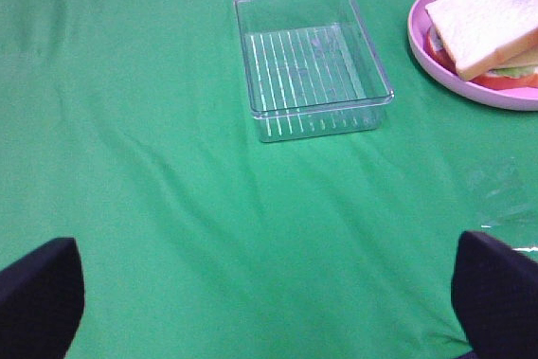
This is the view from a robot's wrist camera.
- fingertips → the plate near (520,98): 410 mm
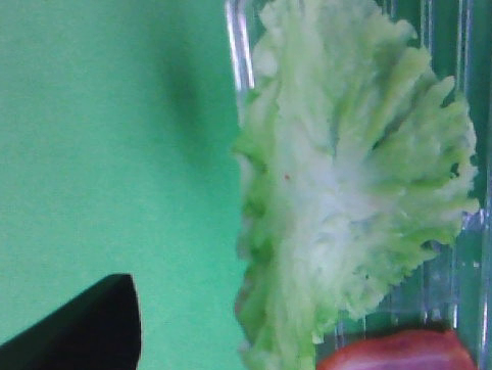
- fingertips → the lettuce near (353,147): 59 mm
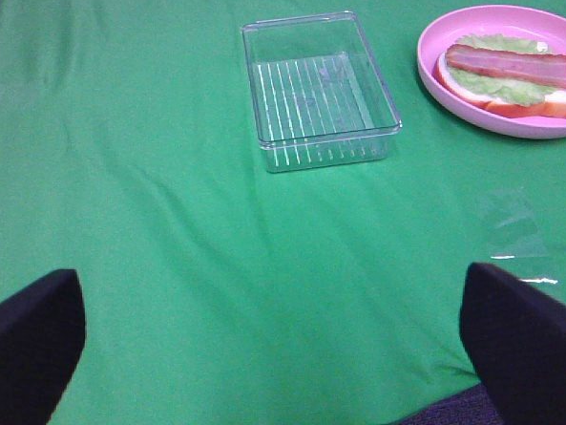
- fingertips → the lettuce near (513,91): 448 mm
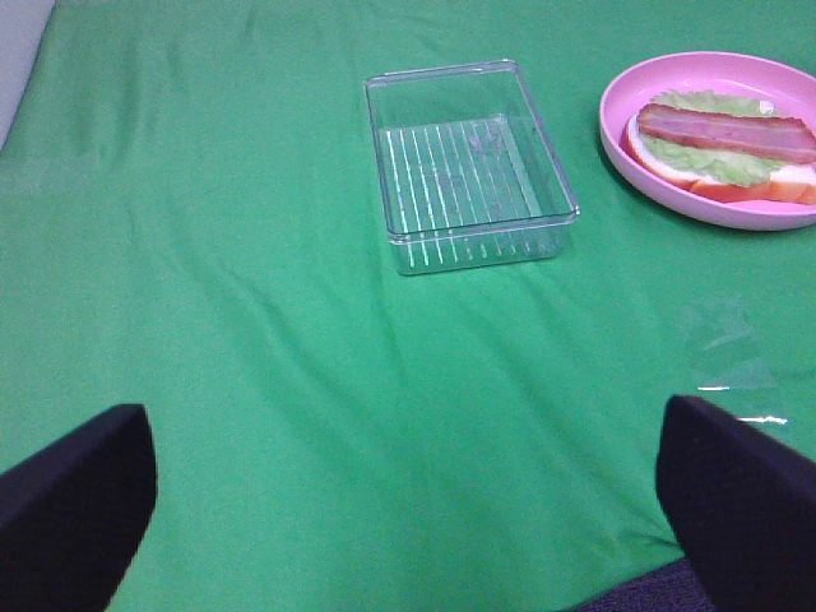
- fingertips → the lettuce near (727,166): 448 mm
